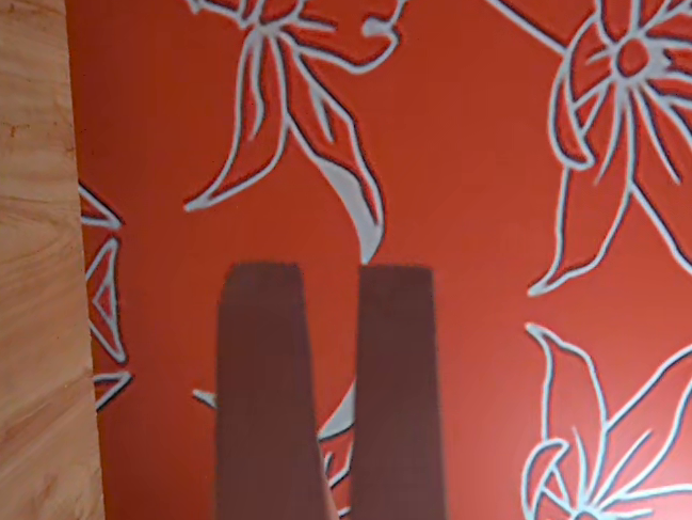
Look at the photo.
Camera distance of the point at (169, 491) in inches? Leave out the unit.
Answer: 27.3
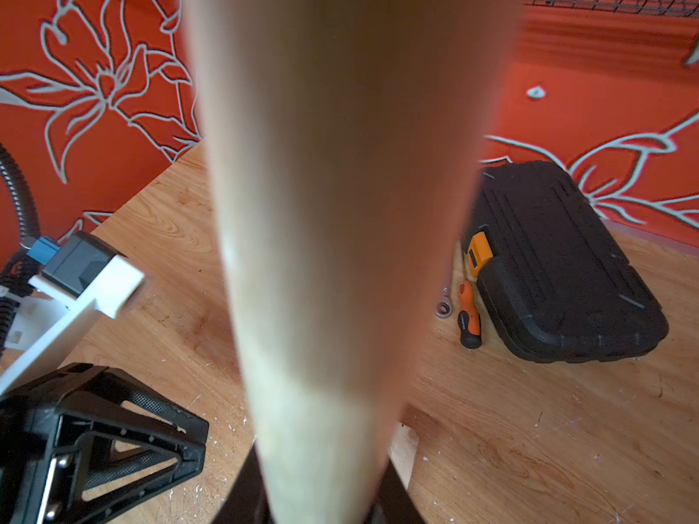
Camera distance of the point at (505, 271) in inches? Leave out the unit.
Answer: 14.0
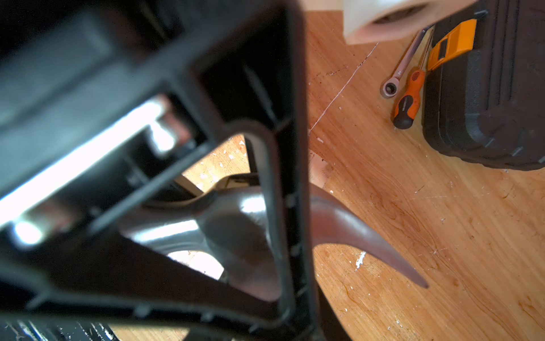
Camera distance of the point at (469, 72) in inches? Leave out the unit.
Answer: 8.7
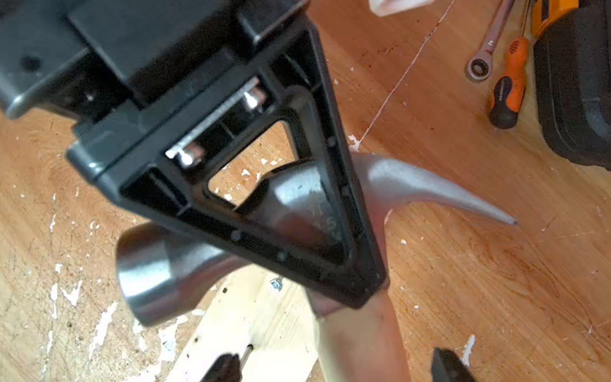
Camera distance of the point at (310, 282) in inches? Leave out the unit.
Answer: 4.9
